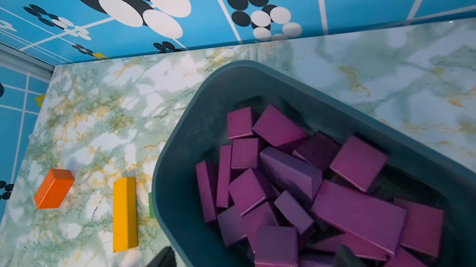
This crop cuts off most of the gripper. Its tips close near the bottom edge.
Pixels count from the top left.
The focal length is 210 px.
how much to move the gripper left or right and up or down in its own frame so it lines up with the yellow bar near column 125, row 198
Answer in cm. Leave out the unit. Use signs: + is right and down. (-17, 11)
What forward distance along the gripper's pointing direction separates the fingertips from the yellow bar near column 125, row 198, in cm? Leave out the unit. 16
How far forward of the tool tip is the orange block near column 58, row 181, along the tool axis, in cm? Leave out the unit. 22
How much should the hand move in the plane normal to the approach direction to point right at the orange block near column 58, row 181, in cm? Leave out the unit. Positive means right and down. (-31, 13)
